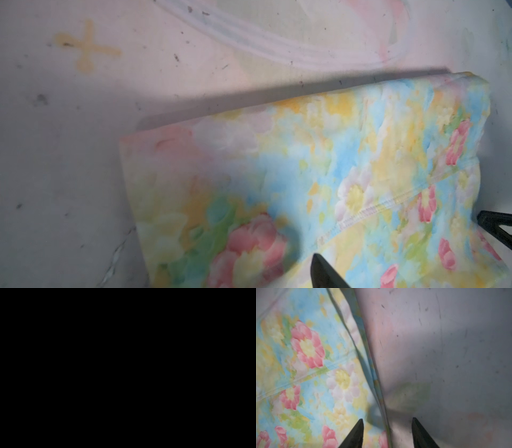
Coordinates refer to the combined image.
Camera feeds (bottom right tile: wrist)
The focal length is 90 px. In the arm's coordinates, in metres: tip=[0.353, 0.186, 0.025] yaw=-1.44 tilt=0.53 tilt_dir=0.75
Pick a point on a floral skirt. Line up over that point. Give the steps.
Floral skirt: pixel (308, 365)
Where the gripper would land: (388, 417)
Gap right in the image ≈ -0.102 m
Gap up in the image ≈ 0.058 m
Image right, in the arm's axes = (cos(yaw), sin(yaw)) = (cos(-1.44), sin(-1.44)) = (0.130, -0.991)
Image up, in the arm's axes = (-sin(yaw), cos(yaw)) = (0.991, 0.130)
Move = gap right × image right + gap up × image up = -0.102 × (0.130, -0.991) + 0.058 × (0.991, 0.130) = (0.044, 0.109) m
Target = tip + move = (0.353, 0.186) + (0.044, 0.109) = (0.397, 0.295) m
Distance to move = √(0.044² + 0.109²) = 0.118 m
Lined up already (within 0.02 m)? 0.118 ≥ 0.02, so no
